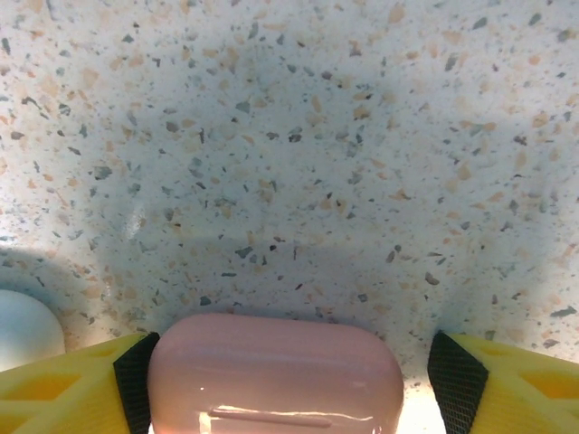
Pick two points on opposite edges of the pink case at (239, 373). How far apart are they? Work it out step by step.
Physical size: about 5.6 cm
Opposite edges: (149, 373), (400, 373)
Size in pixels = 400 - 149 = 251 px
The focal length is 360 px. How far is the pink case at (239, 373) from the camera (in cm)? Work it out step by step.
Distance = focal length * physical size / size in pixels = 360 * 5.6 / 251 = 8.0 cm
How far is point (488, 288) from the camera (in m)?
0.084
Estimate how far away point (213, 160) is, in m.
0.079
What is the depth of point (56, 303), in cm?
9.4
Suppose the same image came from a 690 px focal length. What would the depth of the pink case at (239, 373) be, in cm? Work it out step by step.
Distance = focal length * physical size / size in pixels = 690 * 5.6 / 251 = 15.4 cm
